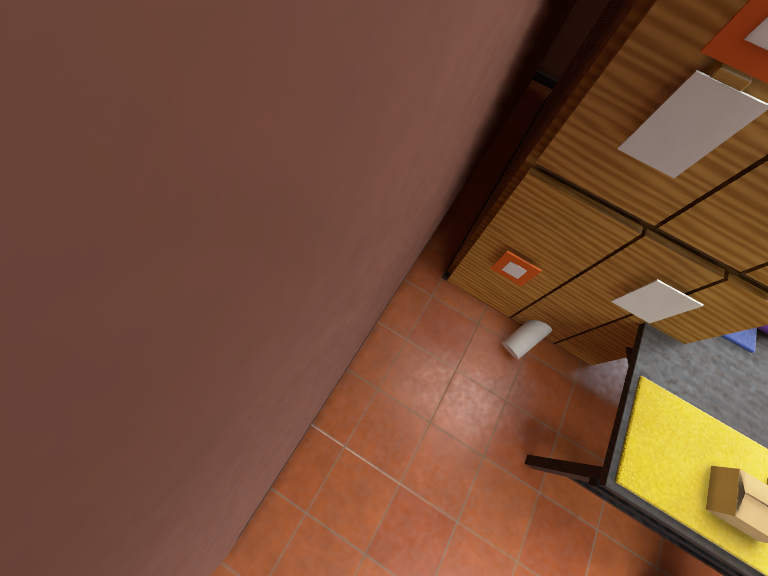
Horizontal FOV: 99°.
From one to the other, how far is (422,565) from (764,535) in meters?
1.719

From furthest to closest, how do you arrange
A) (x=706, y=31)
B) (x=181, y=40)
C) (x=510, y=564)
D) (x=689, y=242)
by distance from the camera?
1. (x=510, y=564)
2. (x=689, y=242)
3. (x=706, y=31)
4. (x=181, y=40)

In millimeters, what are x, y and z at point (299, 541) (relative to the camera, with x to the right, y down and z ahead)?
(-530, 1590, 2050)

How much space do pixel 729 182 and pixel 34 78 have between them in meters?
1.816

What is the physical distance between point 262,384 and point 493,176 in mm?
3392

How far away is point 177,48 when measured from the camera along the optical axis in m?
0.165

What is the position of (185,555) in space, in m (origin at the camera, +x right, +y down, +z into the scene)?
(-0.523, 0.704, 0.860)

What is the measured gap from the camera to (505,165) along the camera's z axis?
3503mm

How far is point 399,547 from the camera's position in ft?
6.898

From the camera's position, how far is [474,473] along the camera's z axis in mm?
2322

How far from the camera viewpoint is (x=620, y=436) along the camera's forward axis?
5.578 feet

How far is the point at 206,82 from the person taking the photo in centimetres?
18.9

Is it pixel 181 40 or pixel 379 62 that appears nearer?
pixel 181 40

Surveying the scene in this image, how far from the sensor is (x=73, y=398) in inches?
8.98

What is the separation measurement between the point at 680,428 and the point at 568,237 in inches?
45.91

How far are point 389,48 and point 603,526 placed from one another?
314.0 centimetres

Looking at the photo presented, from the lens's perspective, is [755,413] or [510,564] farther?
[510,564]

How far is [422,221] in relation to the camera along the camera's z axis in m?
1.628

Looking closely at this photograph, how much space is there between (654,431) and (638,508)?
1.263 ft

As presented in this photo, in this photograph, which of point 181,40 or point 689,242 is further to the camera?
point 689,242

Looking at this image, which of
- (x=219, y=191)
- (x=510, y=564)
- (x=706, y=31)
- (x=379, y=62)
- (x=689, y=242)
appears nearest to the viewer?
(x=219, y=191)

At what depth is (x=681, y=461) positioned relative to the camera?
5.463 feet

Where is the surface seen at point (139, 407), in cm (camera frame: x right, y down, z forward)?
(-22.9, 11.2, 30.6)
